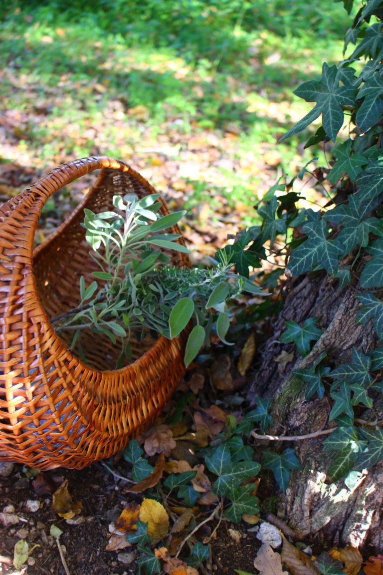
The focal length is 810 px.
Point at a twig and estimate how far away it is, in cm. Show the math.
Position in the image: (292, 436)
Edge pixels: (253, 436), (336, 428)
Span in pixels = sqrt((336 - 253)**2 + (436 - 428)**2) = 83 px
Physical span ~ 9.9 cm
Depth = focal length * physical span / span in pixels = 810 * 9.9 / 83 = 96.6 cm
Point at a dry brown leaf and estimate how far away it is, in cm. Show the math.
Position in the image: (247, 355)
Edge pixels: (241, 375), (253, 333)
Span in pixels = sqrt((253 - 241)**2 + (375 - 333)**2) = 44 px
Physical span ~ 5.9 cm
Depth = focal length * physical span / span in pixels = 810 * 5.9 / 44 = 108.6 cm
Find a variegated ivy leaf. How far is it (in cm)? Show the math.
Position in the image: (325, 102)
Edge pixels: (285, 139), (336, 67)
Span in pixels = sqrt((336 - 285)**2 + (139 - 67)**2) = 88 px
Physical span ~ 9.8 cm
Depth = focal length * physical span / span in pixels = 810 * 9.8 / 88 = 90.2 cm
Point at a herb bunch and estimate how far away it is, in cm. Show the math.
Position in the image: (149, 282)
Edge pixels: (91, 252), (228, 320)
Span in pixels = sqrt((228 - 91)**2 + (320 - 252)**2) = 153 px
Physical span ~ 18.4 cm
Depth = focal length * physical span / span in pixels = 810 * 18.4 / 153 = 97.4 cm
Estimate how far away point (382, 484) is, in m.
0.91
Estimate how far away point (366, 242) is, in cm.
88.0
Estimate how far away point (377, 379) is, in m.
0.90
